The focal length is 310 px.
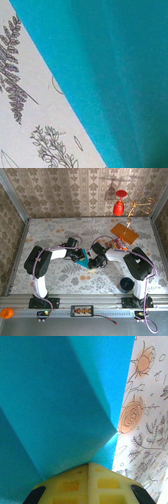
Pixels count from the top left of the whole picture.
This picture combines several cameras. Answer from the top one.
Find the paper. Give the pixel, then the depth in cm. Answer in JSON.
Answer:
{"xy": [134, 32], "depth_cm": 7.6}

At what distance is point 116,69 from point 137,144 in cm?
2.2

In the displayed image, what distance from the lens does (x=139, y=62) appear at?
77 millimetres

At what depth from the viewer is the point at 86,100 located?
9.2 centimetres

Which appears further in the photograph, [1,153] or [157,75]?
[1,153]

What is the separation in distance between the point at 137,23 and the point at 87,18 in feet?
0.048

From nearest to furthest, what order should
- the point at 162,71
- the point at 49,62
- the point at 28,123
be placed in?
1. the point at 162,71
2. the point at 49,62
3. the point at 28,123

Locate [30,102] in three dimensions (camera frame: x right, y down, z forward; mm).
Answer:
(-19, 7, 118)

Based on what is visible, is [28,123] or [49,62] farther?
[28,123]

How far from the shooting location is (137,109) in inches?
3.20

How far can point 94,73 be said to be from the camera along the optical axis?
0.087 metres

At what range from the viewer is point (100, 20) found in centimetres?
8.0

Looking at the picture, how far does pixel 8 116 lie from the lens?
5.13 inches

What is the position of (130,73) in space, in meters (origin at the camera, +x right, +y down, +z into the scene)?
(0.012, -0.003, 0.079)

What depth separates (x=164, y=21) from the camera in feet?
0.231

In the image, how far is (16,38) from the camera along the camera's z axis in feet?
0.371

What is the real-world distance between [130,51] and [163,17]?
1.2 cm

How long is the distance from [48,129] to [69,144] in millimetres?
10
